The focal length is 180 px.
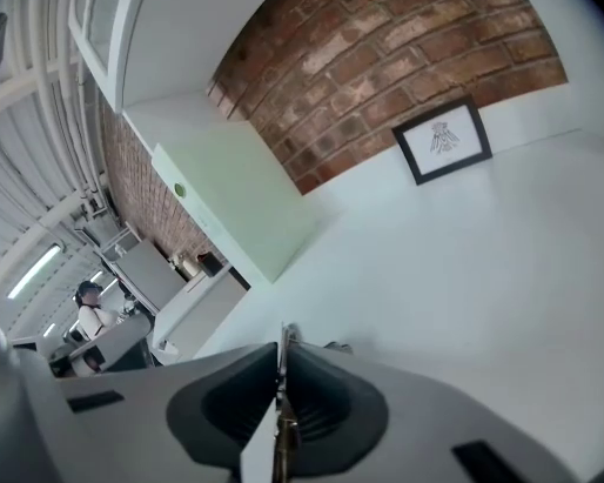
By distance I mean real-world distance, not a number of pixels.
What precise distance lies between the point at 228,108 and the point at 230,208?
1.381 ft

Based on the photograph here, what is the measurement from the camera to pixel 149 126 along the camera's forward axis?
267 millimetres

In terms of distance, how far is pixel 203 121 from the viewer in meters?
0.369

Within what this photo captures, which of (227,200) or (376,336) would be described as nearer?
(376,336)

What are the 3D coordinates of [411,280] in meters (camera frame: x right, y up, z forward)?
(0.108, -0.036, 0.157)

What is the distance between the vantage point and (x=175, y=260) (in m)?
1.329

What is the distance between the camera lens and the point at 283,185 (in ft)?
1.363

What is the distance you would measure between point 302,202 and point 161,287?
2.167m

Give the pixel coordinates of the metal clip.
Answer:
(286, 437)

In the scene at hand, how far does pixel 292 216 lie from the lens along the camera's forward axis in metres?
0.405

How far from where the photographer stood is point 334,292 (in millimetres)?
210

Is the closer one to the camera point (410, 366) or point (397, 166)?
point (410, 366)

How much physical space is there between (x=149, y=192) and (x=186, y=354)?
4.001 feet

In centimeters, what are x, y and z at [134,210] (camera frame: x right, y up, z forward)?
(-200.3, 41.8, 161.7)

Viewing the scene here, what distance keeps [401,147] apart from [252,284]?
384 mm

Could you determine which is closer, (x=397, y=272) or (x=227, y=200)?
(x=397, y=272)

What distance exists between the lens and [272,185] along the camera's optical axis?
15.20 inches

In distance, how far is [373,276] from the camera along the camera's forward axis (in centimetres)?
19.3
